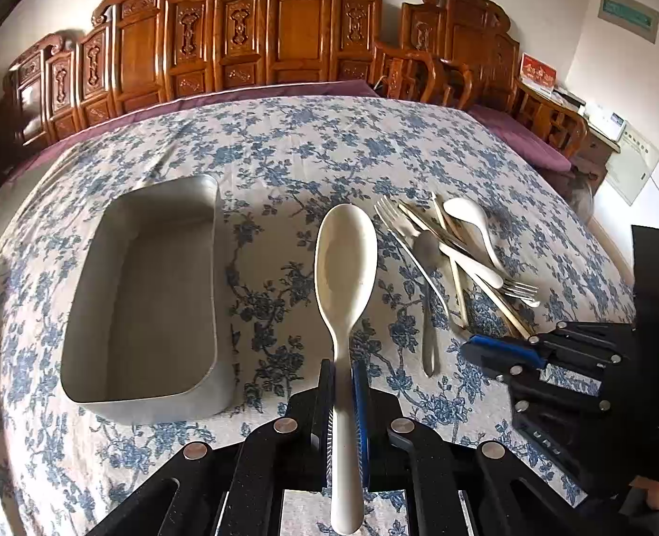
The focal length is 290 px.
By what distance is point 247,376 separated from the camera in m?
0.19

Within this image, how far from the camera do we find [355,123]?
491 millimetres

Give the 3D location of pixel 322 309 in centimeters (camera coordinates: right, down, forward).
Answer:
(-0.3, 2.0, 13.9)

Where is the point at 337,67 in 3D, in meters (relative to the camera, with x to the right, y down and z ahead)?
(0.021, -0.881, 1.060)

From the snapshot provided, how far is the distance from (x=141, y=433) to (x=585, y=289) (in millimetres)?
494

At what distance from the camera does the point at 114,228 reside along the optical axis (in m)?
0.23

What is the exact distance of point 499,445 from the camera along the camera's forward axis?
0.06m

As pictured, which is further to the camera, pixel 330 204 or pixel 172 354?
pixel 330 204

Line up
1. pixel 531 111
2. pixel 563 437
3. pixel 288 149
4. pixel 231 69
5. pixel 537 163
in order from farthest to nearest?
pixel 531 111, pixel 231 69, pixel 537 163, pixel 288 149, pixel 563 437

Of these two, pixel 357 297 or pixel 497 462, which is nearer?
pixel 497 462

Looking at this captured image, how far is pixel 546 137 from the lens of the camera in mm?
1028

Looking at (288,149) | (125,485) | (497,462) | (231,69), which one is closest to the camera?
(497,462)

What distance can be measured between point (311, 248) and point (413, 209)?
130mm

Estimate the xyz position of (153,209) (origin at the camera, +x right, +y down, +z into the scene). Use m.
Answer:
(-0.183, -0.064, 0.261)

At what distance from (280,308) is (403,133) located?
412 millimetres

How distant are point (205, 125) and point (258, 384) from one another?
48.5 centimetres

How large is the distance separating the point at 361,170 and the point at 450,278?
192 mm

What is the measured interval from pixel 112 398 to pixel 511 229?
1.513 ft

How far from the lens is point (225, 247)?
10.52 inches

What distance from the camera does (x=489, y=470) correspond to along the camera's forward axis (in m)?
0.05

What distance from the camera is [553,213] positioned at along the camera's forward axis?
38.0 centimetres

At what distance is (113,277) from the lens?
0.726 ft

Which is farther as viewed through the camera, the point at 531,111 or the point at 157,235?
the point at 531,111
